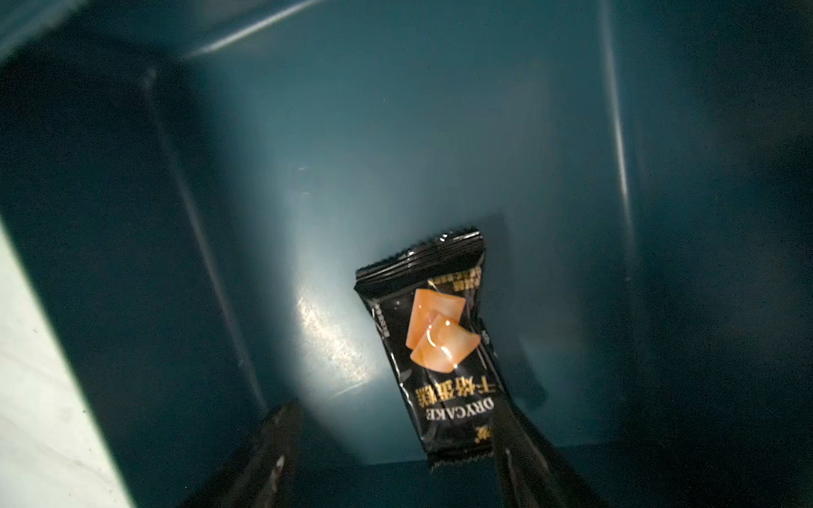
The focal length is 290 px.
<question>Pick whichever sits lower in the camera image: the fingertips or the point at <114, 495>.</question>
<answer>the point at <114, 495></answer>
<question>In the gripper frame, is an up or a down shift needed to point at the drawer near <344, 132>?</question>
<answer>up</answer>
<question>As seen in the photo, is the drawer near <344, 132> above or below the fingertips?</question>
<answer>above</answer>
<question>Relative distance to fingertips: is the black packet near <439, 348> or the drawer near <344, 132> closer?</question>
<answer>black packet</answer>
